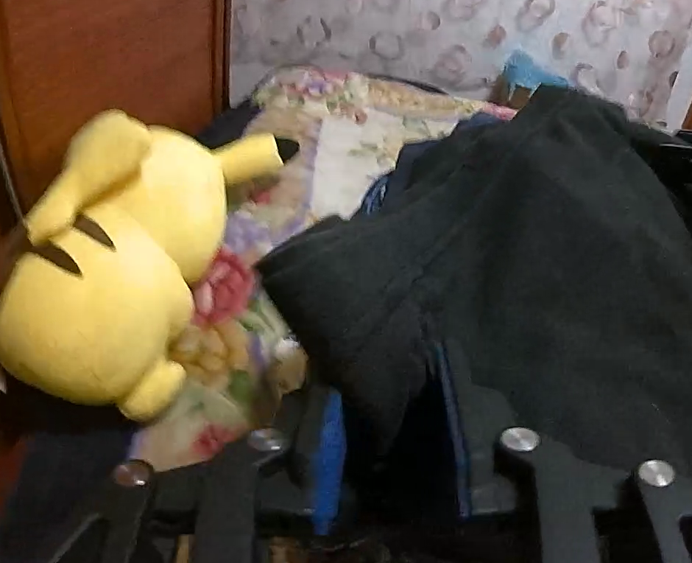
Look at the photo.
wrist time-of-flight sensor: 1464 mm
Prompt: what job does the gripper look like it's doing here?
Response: handling or folding clothes

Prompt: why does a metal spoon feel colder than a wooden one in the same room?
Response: metal conducts heat away from your hand faster than wood does.

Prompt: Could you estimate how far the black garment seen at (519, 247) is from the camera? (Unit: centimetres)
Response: 13.8

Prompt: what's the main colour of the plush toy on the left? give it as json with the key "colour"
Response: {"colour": "yellow"}

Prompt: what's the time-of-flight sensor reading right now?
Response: 1464 mm

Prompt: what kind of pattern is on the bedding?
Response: it has a floral print with flowers and leaves.

